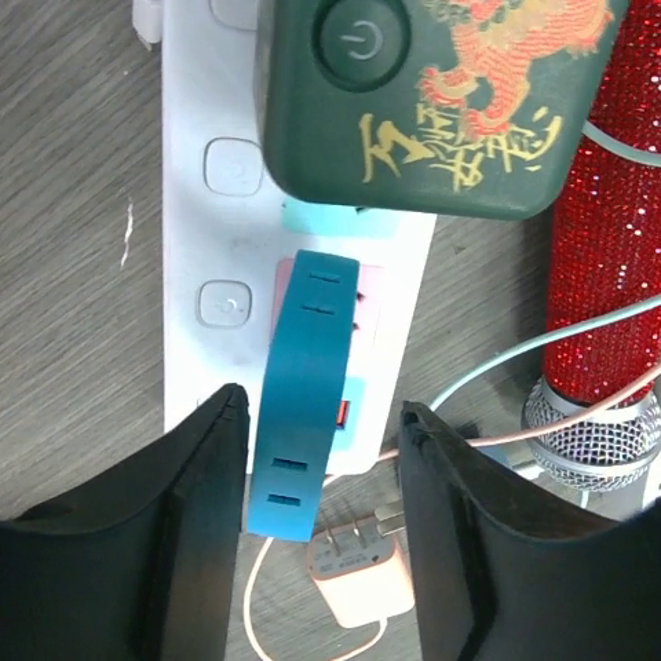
Q1. from the fingertips, is the red glitter bar seen at (621, 207) under 200 mm away
Return JSON.
A1. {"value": true}

Q2. left or right of the jaws: the white power strip seen at (236, 227)
Return JSON.
A2. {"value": "left"}

Q3. Tell the distance of the fingers tips to the plug seen at (358, 570). Report lengths in millimeters. Return JSON.
A3. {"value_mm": 149}

